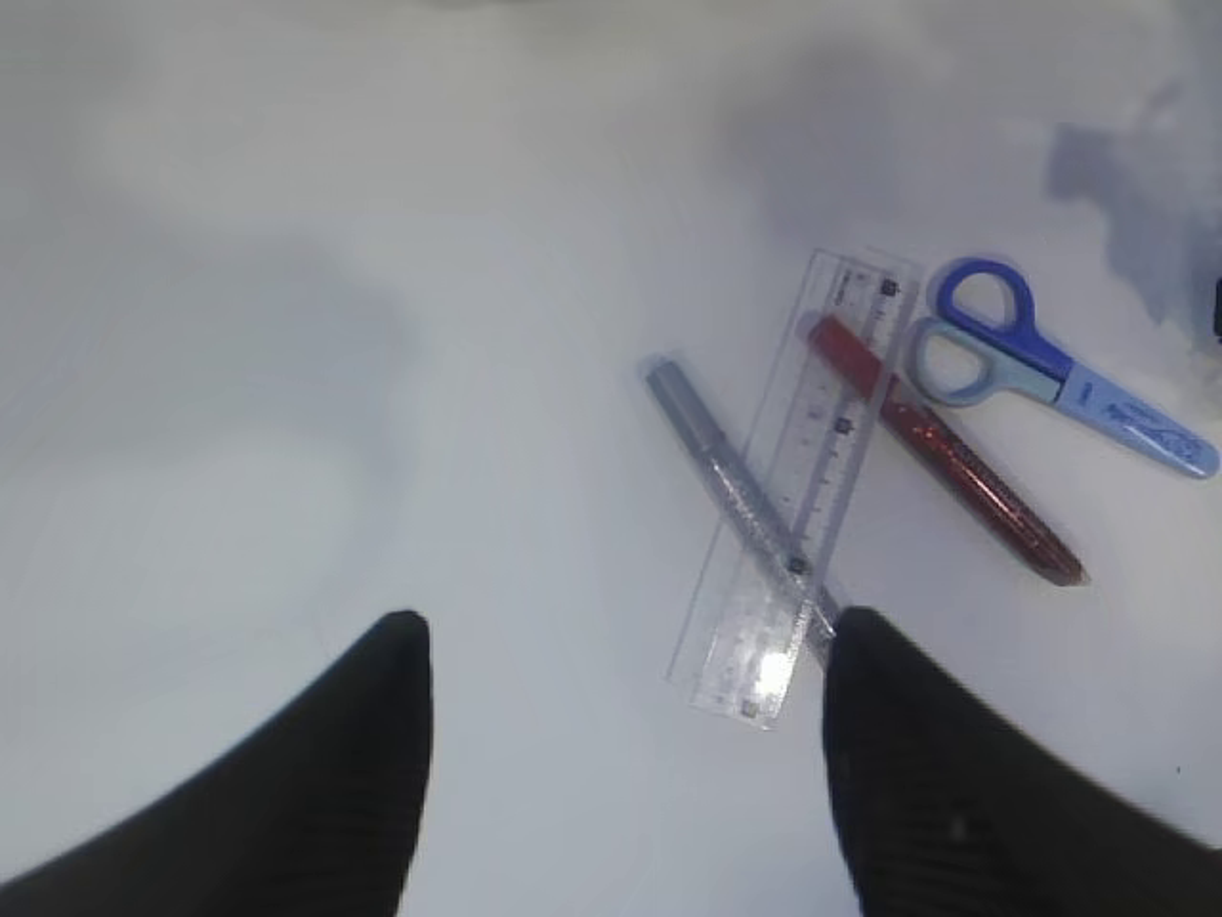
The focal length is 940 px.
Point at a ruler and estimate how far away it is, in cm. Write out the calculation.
Pixel: (749, 619)
Edge pixels: (729, 715), (882, 255)
Apparent size = sqrt((882 - 729)**2 + (715 - 255)**2) = 485 px
True size ~ 17.0 cm
Depth = focal length * true size / apparent size = 940 * 17.0 / 485 = 32.9 cm
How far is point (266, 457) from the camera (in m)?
0.31
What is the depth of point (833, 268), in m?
0.33
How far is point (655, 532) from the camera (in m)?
0.32
